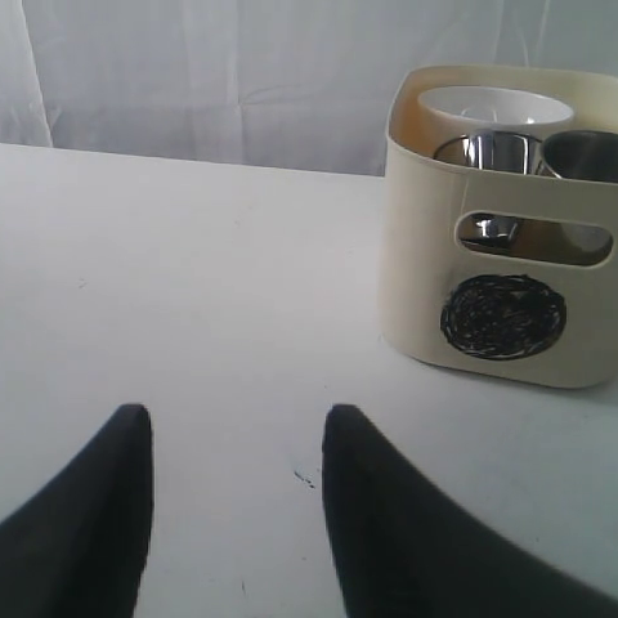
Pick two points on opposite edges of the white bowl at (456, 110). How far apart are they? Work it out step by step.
Physical size ≈ 12.9 cm
Opposite edges: (423, 120), (565, 104)
Apparent size = √((565 − 423)² + (120 − 104)²) = 143 px
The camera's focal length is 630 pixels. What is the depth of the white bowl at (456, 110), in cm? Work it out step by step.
Distance = focal length × physical size ÷ apparent size = 630 × 12.9 ÷ 143 = 56.8 cm
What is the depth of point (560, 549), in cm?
32.6
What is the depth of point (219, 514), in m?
0.34
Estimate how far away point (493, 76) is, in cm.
60.8
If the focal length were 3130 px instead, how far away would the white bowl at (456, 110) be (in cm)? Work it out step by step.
Distance = focal length × physical size ÷ apparent size = 3130 × 12.9 ÷ 143 = 282.4 cm
